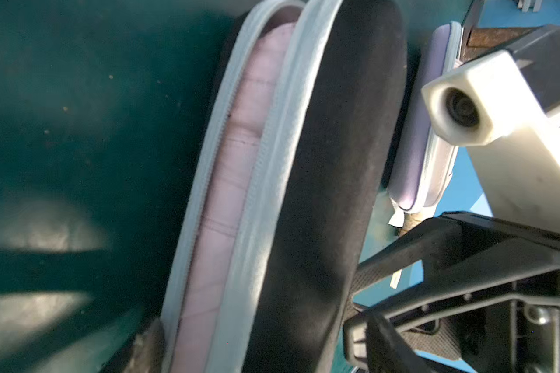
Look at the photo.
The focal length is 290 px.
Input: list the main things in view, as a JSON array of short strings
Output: ["black zip case with light trim and pink inside", "purple zip case", "white part with a dark round hole", "black gripper parts", "dark green surface"]
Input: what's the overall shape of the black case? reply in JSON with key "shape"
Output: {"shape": "long and narrow with rounded ends"}
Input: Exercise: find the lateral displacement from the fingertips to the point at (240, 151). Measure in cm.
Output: 0.7 to the left
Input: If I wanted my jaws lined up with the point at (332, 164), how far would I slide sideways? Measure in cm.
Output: 1.8 to the right
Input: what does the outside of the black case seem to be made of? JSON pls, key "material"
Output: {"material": "fabric"}
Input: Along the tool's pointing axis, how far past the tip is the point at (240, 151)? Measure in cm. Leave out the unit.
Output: 1.5
